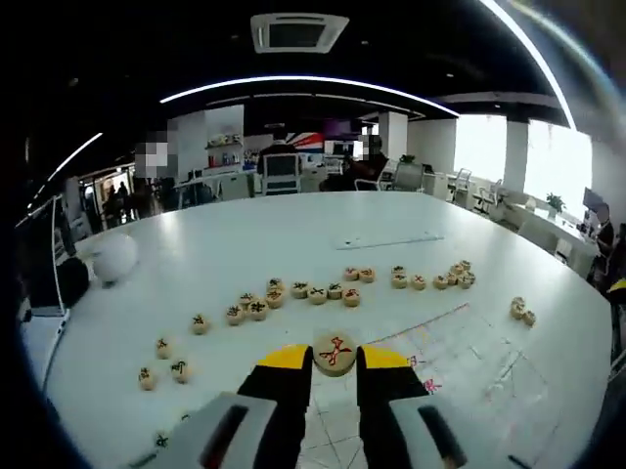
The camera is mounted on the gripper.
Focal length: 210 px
From the viewpoint of this photo, the large white oval table at 292,230 is 0.51 m away.
The surface at 492,224 lies at roughly 0.64 m from the camera.
Between the surface at 254,95 and the white board sheet at 460,342, the lens is nearest to the white board sheet at 460,342.
Of the surface at 281,208 and the surface at 216,191, the shallower in depth is the surface at 281,208.
